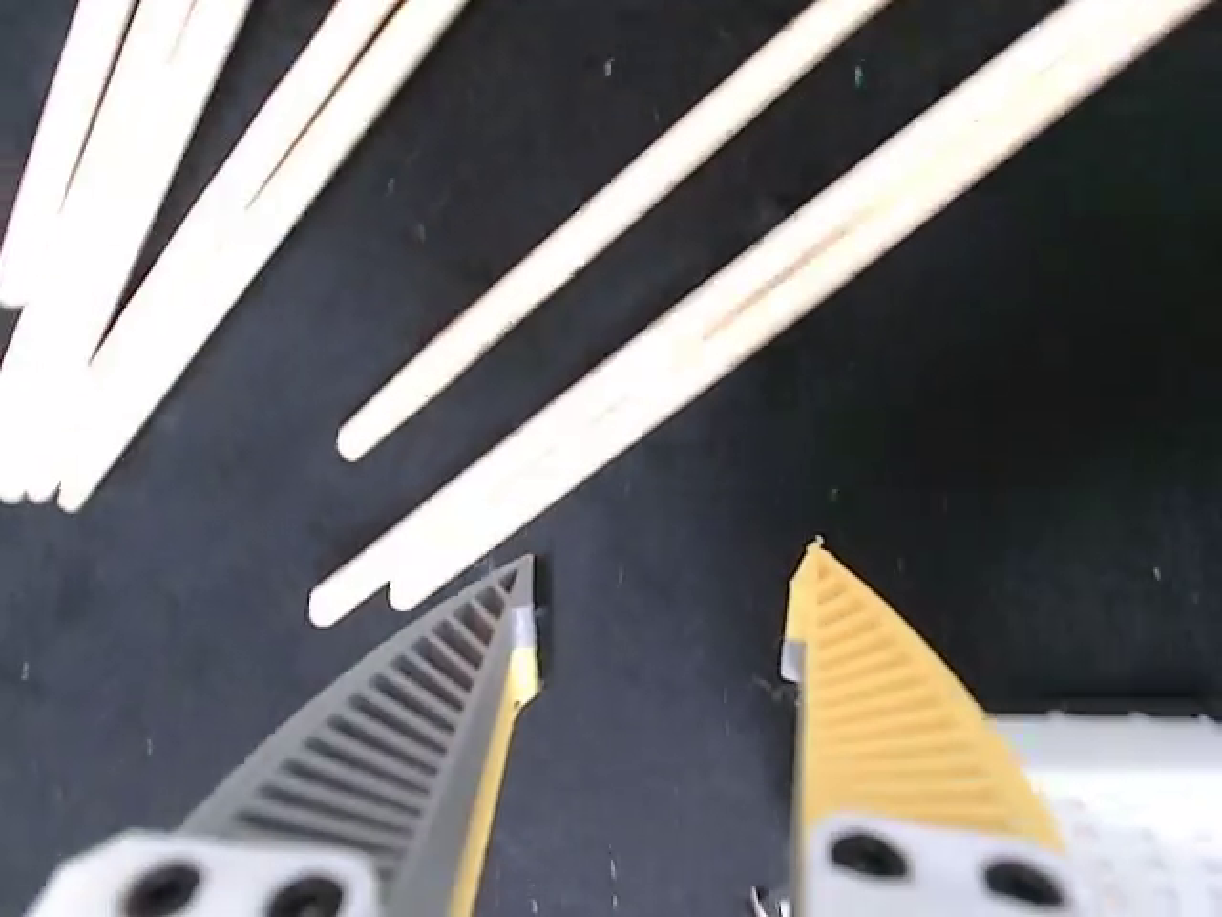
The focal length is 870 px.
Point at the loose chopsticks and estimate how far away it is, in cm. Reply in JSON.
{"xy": [766, 325], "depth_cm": 13.7}
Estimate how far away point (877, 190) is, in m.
0.129
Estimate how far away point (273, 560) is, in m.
0.158
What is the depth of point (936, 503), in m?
0.149
